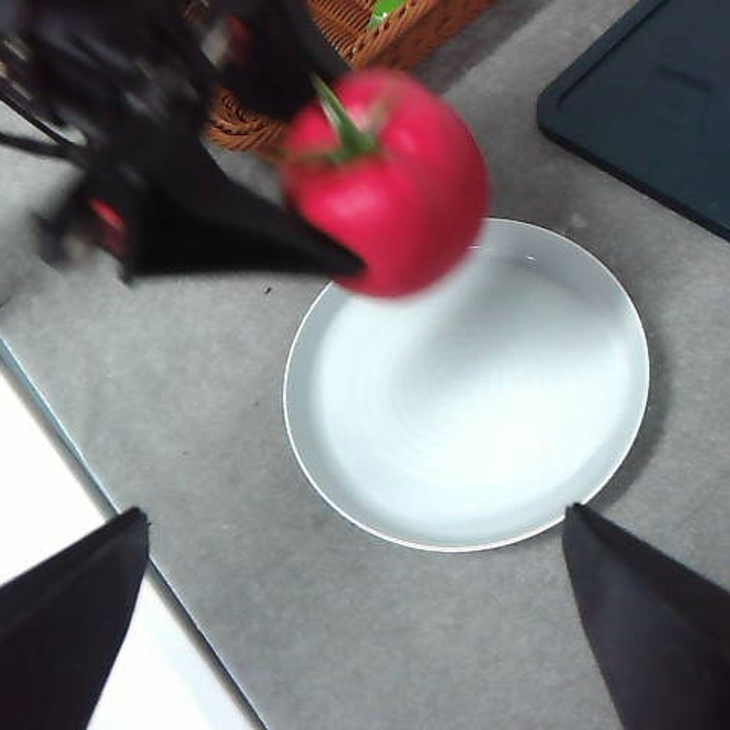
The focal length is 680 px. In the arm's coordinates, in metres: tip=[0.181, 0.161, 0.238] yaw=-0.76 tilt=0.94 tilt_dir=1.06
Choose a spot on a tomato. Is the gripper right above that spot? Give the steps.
Tomato: pixel (390, 181)
Where the gripper would land: (513, 670)
Offset right in the picture ≈ -0.004 m
Offset up in the picture ≈ 0.125 m
Picture right, in the arm's axes = (cos(yaw), sin(yaw)) = (cos(-0.76), sin(-0.76)) = (0.725, -0.689)
Picture up, in the arm's axes = (-sin(yaw), cos(yaw)) = (0.689, 0.725)
Move = offset right * picture right + offset up * picture up = -0.004 * (0.725, -0.689) + 0.125 * (0.689, 0.725) = (0.083, 0.093) m
New position = tip + move = (0.181, 0.161) + (0.083, 0.093) = (0.264, 0.254) m
Distance to move = sqrt(0.083^2 + 0.093^2) = 0.125 m
Lined up (within 0.02 m)? 0.125 >= 0.02, so no
